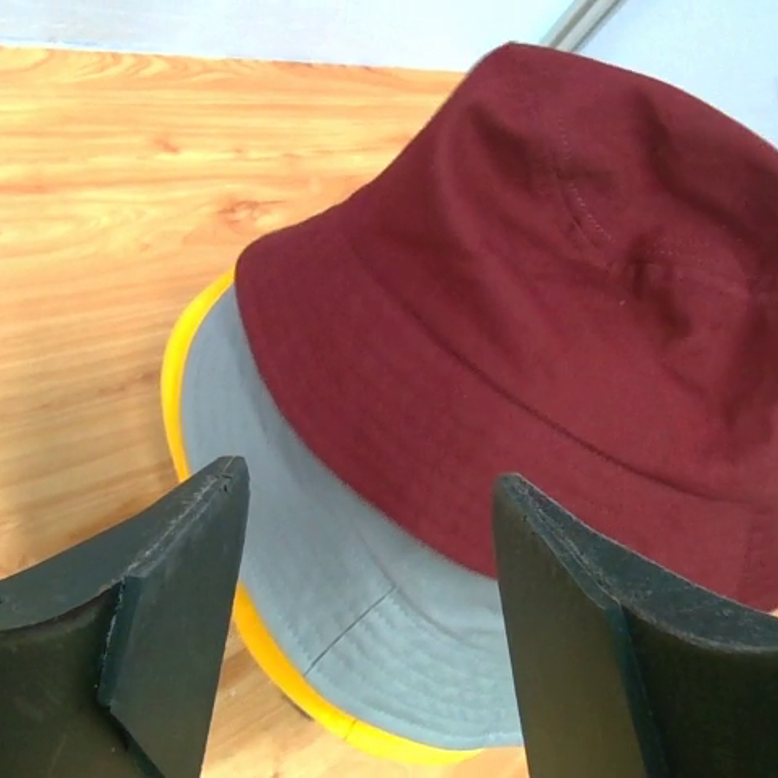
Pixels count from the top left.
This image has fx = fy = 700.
<question>Looking at the image, is the red hat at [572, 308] to the left or to the right of the gripper's fingertips?</question>
<answer>right</answer>
<question>To reach the brim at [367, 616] in this image, which way should the red hat go vertically?</question>
<answer>down</answer>
<question>Across the image, toward the red hat, which way does the brim need to go? Left or right?</question>
<answer>right</answer>
